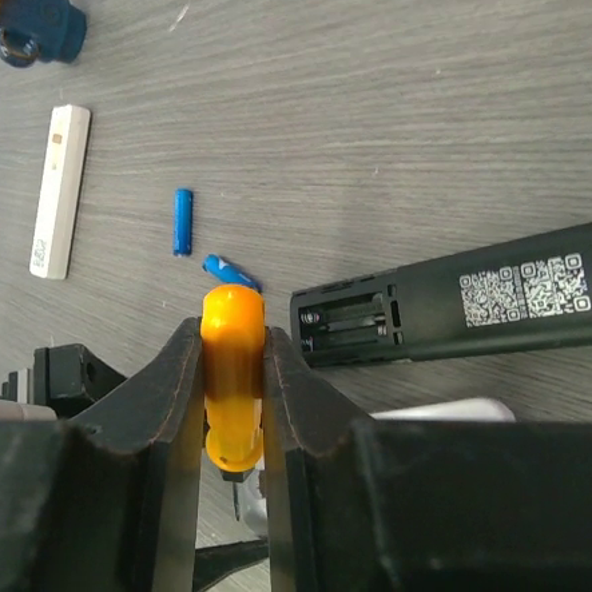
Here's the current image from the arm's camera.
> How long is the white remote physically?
14.6cm, roughly.
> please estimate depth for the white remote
Close to 43.7cm.
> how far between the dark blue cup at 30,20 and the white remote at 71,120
Around 9.2cm, point to point.
